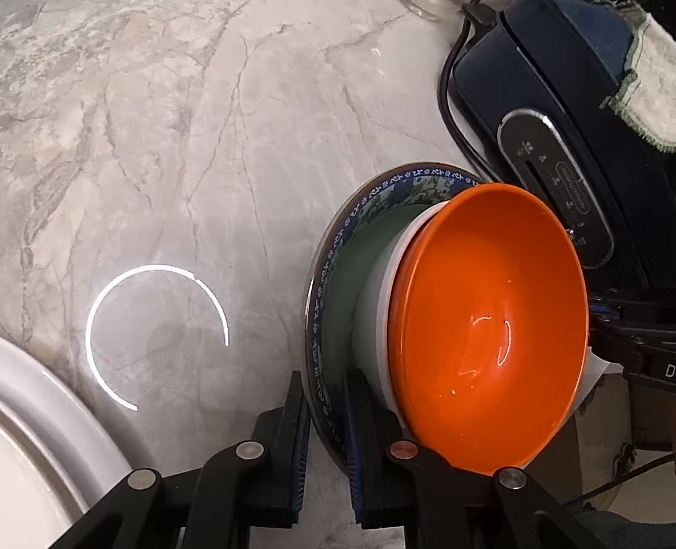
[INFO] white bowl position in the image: <371, 315>
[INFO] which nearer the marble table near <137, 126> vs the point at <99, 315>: the point at <99, 315>
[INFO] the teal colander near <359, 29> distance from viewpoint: no teal colander in view
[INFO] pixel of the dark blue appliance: <566, 115>
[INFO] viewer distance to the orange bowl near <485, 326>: 157 mm
